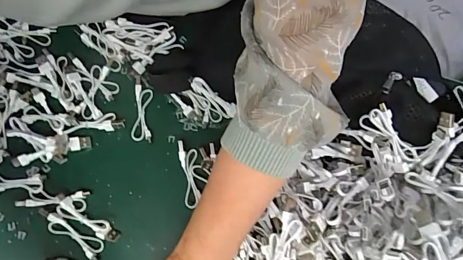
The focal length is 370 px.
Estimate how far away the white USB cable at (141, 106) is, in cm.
42.5
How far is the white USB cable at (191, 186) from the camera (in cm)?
40.4
